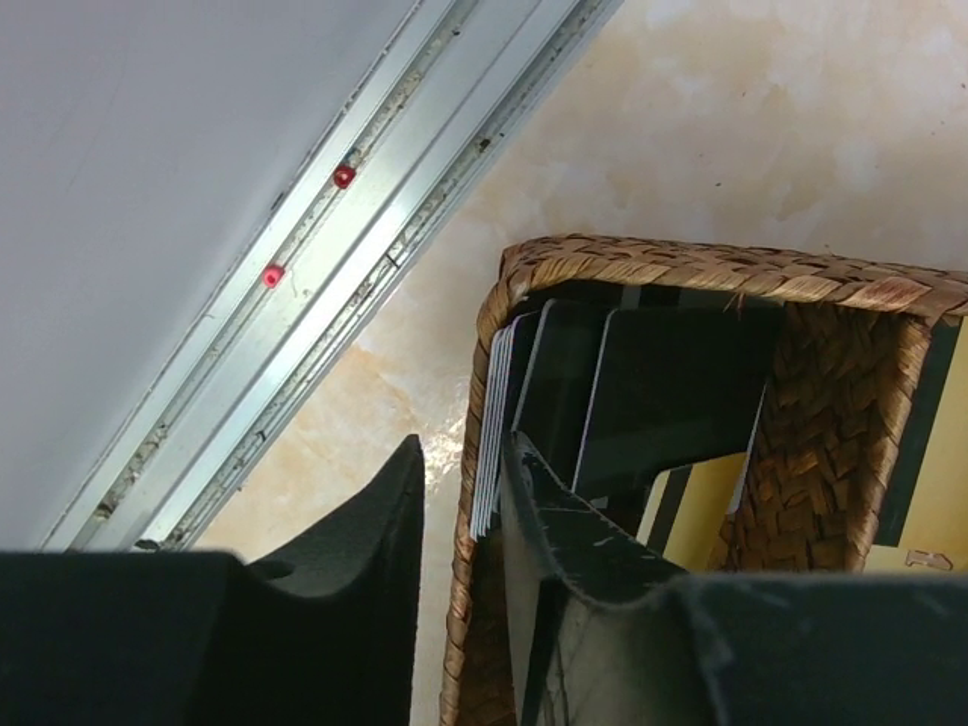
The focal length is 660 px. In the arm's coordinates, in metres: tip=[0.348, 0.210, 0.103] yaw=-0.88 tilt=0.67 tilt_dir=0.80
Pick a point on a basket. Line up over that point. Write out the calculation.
Basket: at (858, 359)
Spot straight below the gripper: (474, 418)
Gap right in the image ≈ 0.096 m
Gap up in the image ≈ 0.016 m
Image right, in the arm's axes = (cos(yaw), sin(yaw)) = (cos(-0.88), sin(-0.88)) = (0.637, -0.771)
Image up, in the arm's axes = (-sin(yaw), cos(yaw)) = (0.771, 0.637)
Move = gap right × image right + gap up × image up = 0.096 × (0.637, -0.771) + 0.016 × (0.771, 0.637) = (0.073, -0.064) m
Target = tip + move = (0.348, 0.210) + (0.073, -0.064) = (0.421, 0.146) m
Distance to move = √(0.073² + (-0.064)²) = 0.097 m
Lined up to begin with (within 0.02 m)? 0.097 ≥ 0.02, so no
